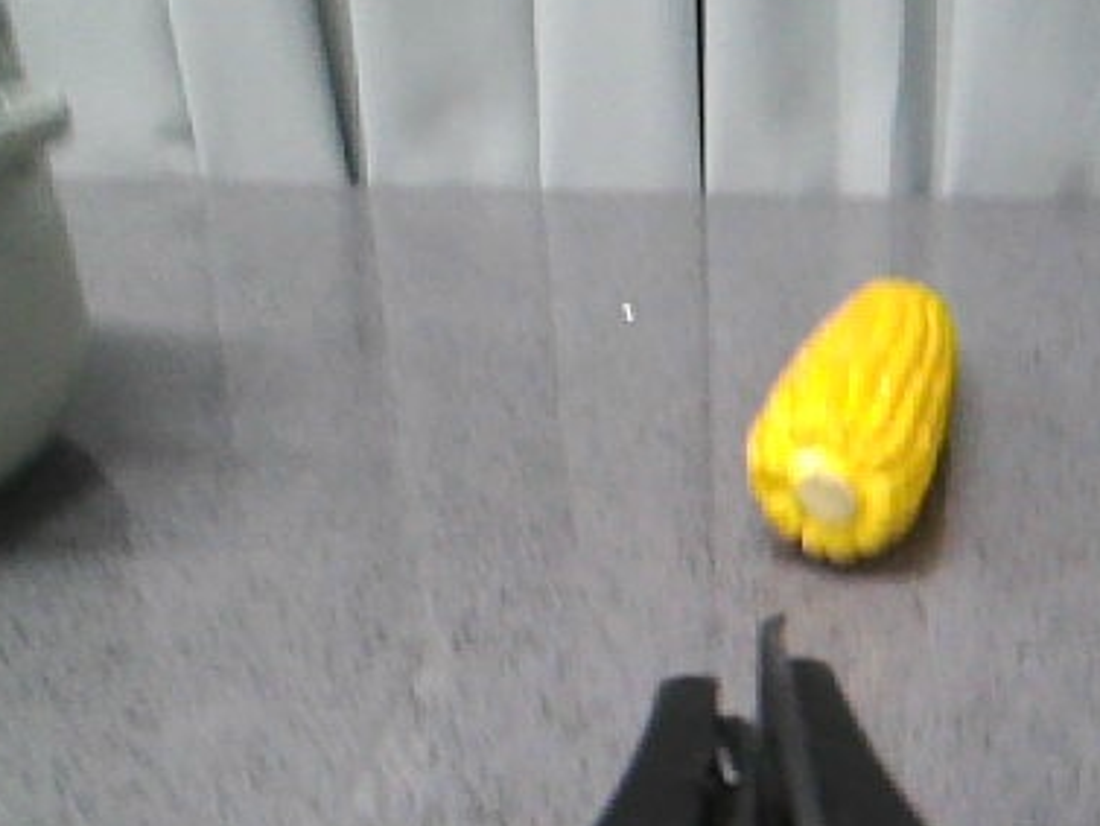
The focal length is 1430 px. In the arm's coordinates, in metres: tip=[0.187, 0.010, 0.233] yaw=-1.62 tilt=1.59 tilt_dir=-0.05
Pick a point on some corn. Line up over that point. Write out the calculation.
Corn: at (844, 436)
Spot straight below the gripper: below the picture
Error right in the picture ≈ 0.022 m
Error up in the picture ≈ 0.260 m
Picture right, in the arm's axes = (cos(yaw), sin(yaw)) = (cos(-1.62), sin(-1.62)) = (-0.049, -0.999)
Picture up, in the arm's axes = (-sin(yaw), cos(yaw)) = (0.999, -0.049)
Move = error right * picture right + error up * picture up = 0.022 * (-0.049, -0.999) + 0.260 * (0.999, -0.049) = (0.259, -0.035) m
New position = tip + move = (0.187, 0.010) + (0.259, -0.035) = (0.446, -0.025) m
Length of the move = sqrt(0.259^2 + (-0.035)^2) = 0.261 m
Lined up to begin with (within 0.02 m)? 0.261 >= 0.02, so no
